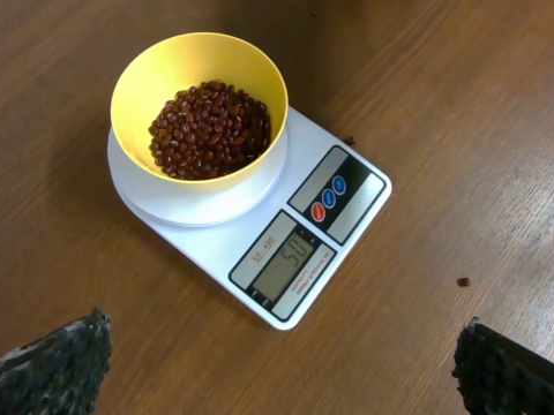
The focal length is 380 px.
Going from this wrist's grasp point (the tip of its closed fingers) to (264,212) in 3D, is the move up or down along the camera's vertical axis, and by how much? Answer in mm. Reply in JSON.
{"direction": "up", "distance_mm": 30}

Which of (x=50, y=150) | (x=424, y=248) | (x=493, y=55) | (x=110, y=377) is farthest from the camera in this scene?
(x=493, y=55)

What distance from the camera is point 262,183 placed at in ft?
0.942

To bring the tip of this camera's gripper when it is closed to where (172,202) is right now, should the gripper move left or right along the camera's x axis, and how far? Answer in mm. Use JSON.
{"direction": "left", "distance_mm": 80}

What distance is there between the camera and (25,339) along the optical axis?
28.8 centimetres

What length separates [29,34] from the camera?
15.19 inches

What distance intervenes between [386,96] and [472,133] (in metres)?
0.088

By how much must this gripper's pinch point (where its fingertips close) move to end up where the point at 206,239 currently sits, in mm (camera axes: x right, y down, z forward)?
(-56, -10, 192)

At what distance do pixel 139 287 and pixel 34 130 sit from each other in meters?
0.182

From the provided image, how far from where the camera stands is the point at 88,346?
0.284 ft

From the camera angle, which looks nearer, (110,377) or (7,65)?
(110,377)

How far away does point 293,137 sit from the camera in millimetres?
316

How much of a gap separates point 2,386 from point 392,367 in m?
0.270

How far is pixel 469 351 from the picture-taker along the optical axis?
0.303 ft

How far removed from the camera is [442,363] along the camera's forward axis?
0.279 m

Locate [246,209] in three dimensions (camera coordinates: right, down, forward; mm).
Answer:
(-23, 1, 285)

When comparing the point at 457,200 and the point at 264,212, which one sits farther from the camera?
the point at 457,200

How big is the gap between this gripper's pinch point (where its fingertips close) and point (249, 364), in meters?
0.204

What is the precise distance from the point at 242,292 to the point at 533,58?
37.0 centimetres

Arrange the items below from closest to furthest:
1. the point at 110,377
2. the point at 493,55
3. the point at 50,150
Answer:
1. the point at 110,377
2. the point at 50,150
3. the point at 493,55

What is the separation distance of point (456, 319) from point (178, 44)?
299mm

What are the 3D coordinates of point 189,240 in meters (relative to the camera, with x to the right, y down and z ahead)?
(-0.066, 0.025, 0.288)

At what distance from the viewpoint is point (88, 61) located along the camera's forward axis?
1.224 feet

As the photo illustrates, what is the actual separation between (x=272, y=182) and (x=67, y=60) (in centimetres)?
25.3

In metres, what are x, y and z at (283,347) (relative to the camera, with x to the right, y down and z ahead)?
(0.005, 0.107, 0.284)

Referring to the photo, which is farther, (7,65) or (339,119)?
(7,65)

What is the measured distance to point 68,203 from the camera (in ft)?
1.064
